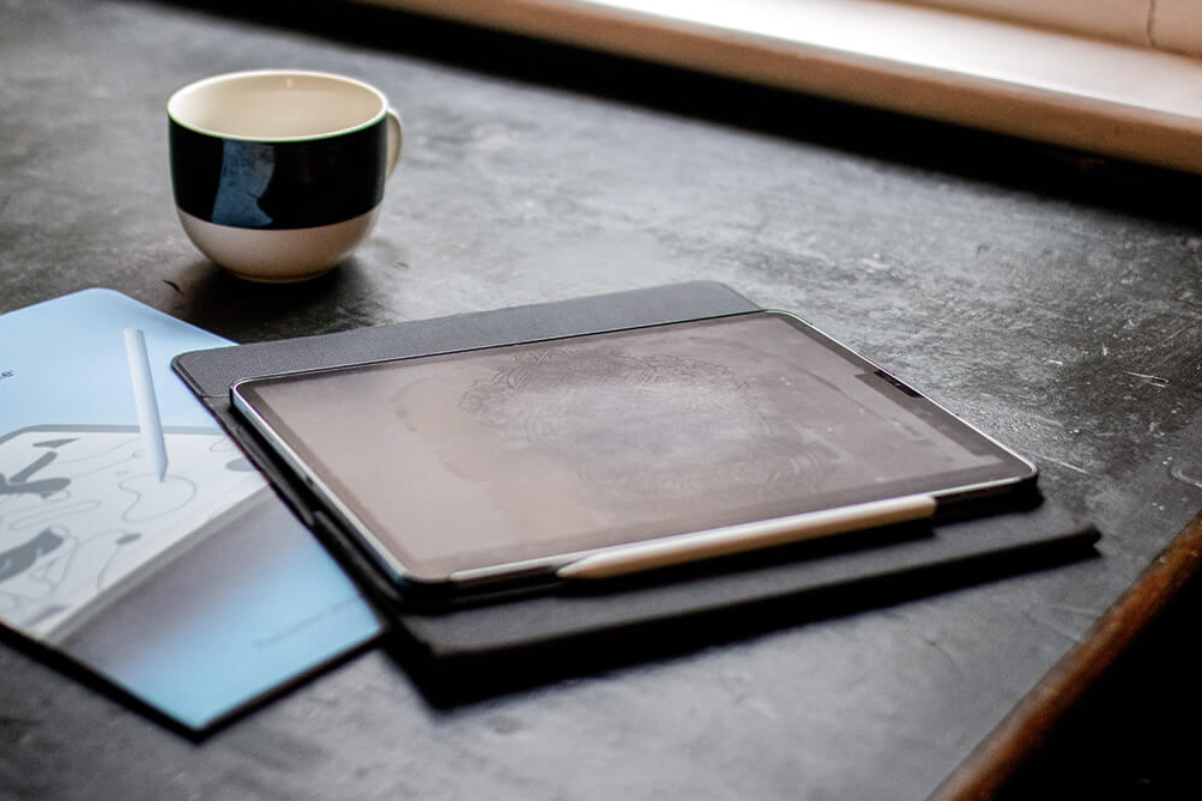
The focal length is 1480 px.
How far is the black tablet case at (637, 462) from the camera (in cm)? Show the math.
Endpoints: (180, 358), (1094, 537)
True size ~ 33.6 cm
Size in the image = sqrt((1094 - 180)**2 + (537 - 358)**2) = 931 px
Depth = focal length * true size / size in the image = 1480 * 33.6 / 931 = 53.4 cm
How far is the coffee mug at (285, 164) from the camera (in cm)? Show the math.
Endpoints: (169, 158), (399, 158)
True size ~ 11.8 cm
Size in the image = 399 - 169 = 230 px
Depth = focal length * true size / size in the image = 1480 * 11.8 / 230 = 75.9 cm
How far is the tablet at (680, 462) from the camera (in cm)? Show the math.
Endpoints: (232, 386), (1031, 477)
True size ~ 32.5 cm
Size in the image = sqrt((1031 - 232)**2 + (477 - 386)**2) = 804 px
Depth = focal length * true size / size in the image = 1480 * 32.5 / 804 = 59.8 cm
